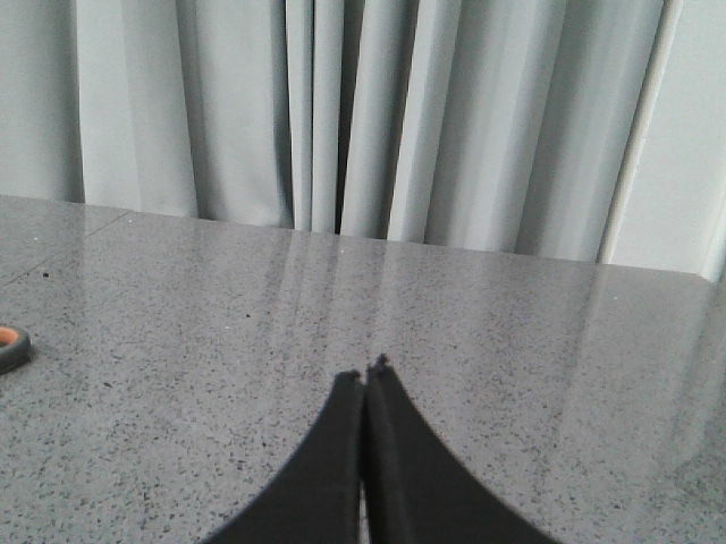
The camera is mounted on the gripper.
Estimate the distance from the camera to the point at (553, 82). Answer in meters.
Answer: Roughly 0.644m.
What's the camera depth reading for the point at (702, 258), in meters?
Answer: The depth is 0.684m.
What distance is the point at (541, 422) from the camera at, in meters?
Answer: Roughly 0.332m.
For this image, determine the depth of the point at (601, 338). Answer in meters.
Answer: Roughly 0.465m from the viewpoint.
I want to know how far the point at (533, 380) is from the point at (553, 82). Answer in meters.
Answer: roughly 0.403m
